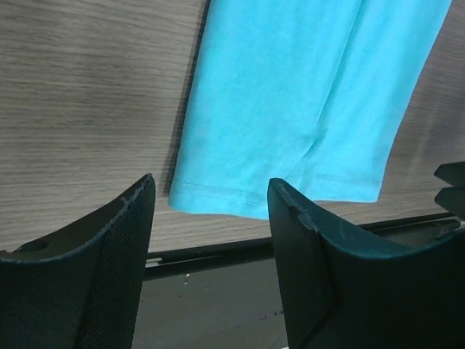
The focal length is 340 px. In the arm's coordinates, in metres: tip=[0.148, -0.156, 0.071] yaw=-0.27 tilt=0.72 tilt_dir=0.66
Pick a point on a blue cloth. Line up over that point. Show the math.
Blue cloth: pixel (322, 25)
Where the gripper would land: (167, 145)
Gap right in the picture ≈ 0.109 m
Gap up in the picture ≈ 0.068 m
Picture right, in the arm's axes = (cos(yaw), sin(yaw)) = (cos(-0.27), sin(-0.27)) = (0.964, -0.267)
Picture up, in the arm's axes = (-sin(yaw), cos(yaw)) = (0.267, 0.964)
Move = gap right × picture right + gap up × picture up = 0.109 × (0.964, -0.267) + 0.068 × (0.267, 0.964) = (0.123, 0.036) m
Target = tip + move = (0.148, -0.156) + (0.123, 0.036) = (0.271, -0.120) m
Length of the move = √(0.123² + 0.036²) = 0.128 m
Lined up before the move (within 0.02 m)? 0.128 ≥ 0.02, so no
